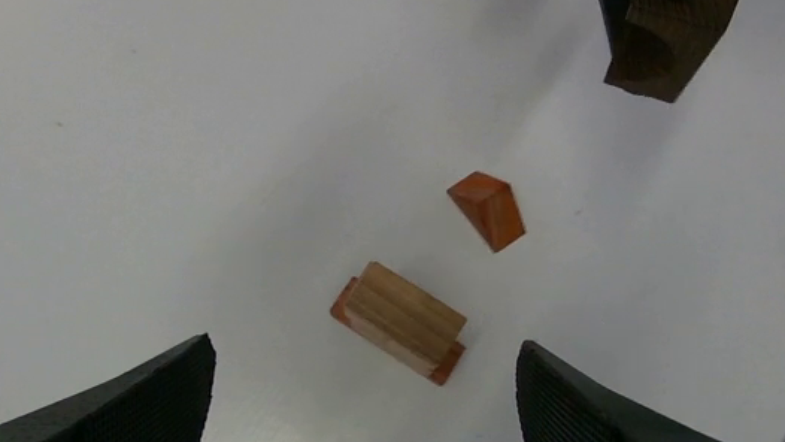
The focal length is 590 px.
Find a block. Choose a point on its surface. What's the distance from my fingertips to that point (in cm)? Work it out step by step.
Where the fingertips would meet: at (361, 349), depth ≈ 14.9 cm
Block: at (484, 197), depth ≈ 39.8 cm
Forward = object depth - fingertip depth = 39.8 - 14.9 = 24.9 cm
Right of the fingertips ≈ 7.4 cm
Down from the fingertips ≈ -7.3 cm
Distance = sqrt(forward^2 + right^2 + down^2) = sqrt(24.9^2 + 7.4^2 + (-7.3)^2) = 27.0 cm
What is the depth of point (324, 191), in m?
0.43
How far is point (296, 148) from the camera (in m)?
0.44
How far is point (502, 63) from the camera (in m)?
0.46
